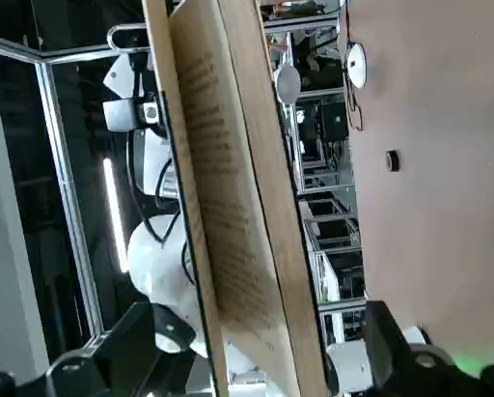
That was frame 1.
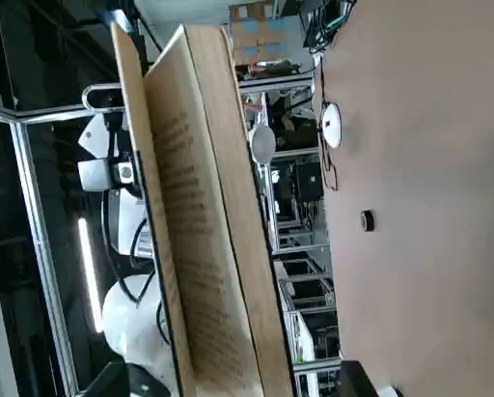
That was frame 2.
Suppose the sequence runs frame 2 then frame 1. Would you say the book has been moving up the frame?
yes
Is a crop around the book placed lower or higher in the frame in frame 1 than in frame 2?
higher
